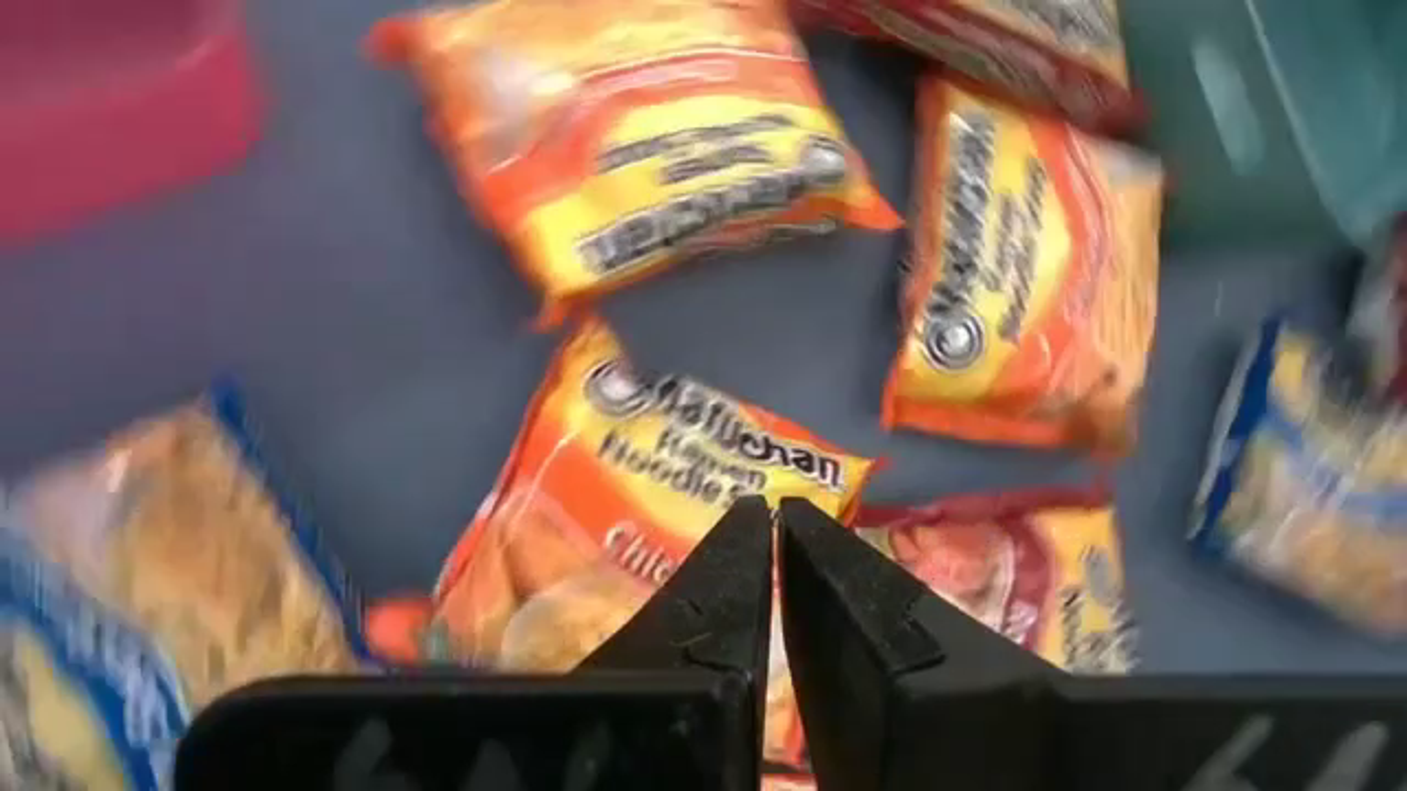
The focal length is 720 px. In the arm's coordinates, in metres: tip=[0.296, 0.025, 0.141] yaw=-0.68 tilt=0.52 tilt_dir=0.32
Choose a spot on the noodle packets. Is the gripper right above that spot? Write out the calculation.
Noodle packets: pixel (658, 488)
Spot straight below the gripper: (638, 497)
Gap right in the picture ≈ 0.007 m
Gap up in the picture ≈ 0.003 m
Picture right, in the arm's axes = (cos(yaw), sin(yaw)) = (cos(-0.68), sin(-0.68)) = (0.778, -0.629)
Picture up, in the arm's axes = (-sin(yaw), cos(yaw)) = (0.629, 0.778)
Move = gap right × picture right + gap up × picture up = 0.007 × (0.778, -0.629) + 0.003 × (0.629, 0.778) = (0.007, -0.002) m
Target = tip + move = (0.296, 0.025) + (0.007, -0.002) = (0.303, 0.023) m
Distance to move = √(0.007² + (-0.002)²) = 0.007 m
Lined up (within 0.02 m)? 0.007 < 0.02, so yes
